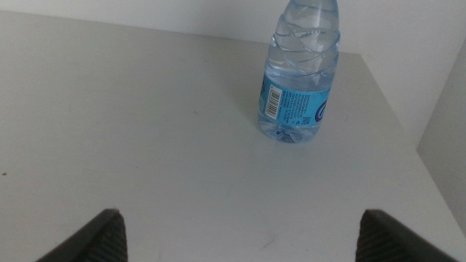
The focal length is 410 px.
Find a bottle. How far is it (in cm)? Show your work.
Pixel: (302, 54)
Endpoints: (270, 43), (337, 59)
Span in pixels = √((337 - 270)² + (59 - 43)²) = 69 px
Actual span ≈ 6.2 cm
Depth = focal length × actual span / span in pixels = 410 × 6.2 / 69 = 36.8 cm
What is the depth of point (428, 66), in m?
0.630
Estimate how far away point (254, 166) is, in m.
0.386
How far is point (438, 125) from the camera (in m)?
0.655
